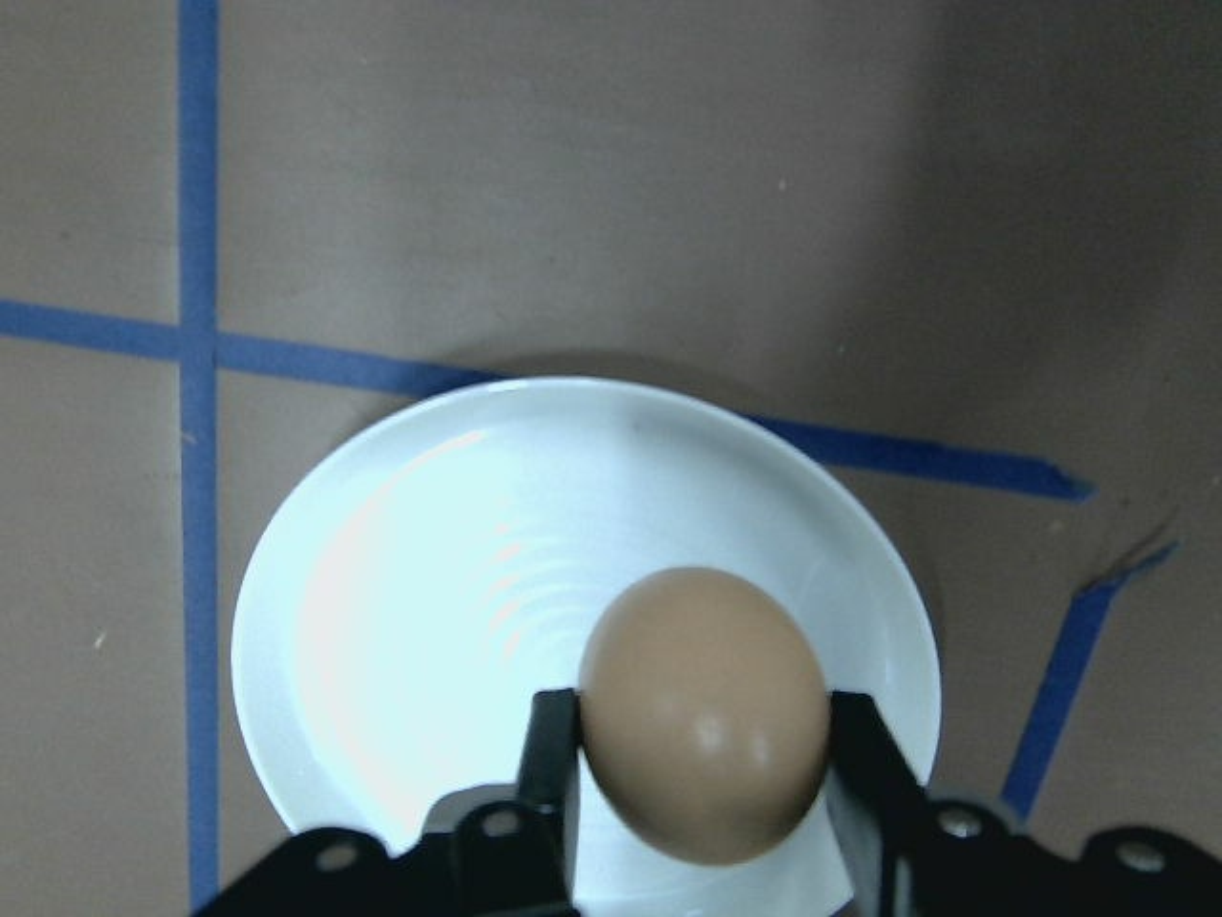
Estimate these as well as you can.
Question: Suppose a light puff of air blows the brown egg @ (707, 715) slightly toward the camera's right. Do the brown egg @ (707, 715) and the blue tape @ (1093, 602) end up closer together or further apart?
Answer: Closer together

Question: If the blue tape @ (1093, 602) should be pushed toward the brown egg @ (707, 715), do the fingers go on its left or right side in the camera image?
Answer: Right

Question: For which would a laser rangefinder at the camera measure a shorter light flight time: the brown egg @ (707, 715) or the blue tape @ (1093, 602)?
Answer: The brown egg

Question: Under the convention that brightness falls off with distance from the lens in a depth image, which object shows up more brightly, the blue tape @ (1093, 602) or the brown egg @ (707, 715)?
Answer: The brown egg

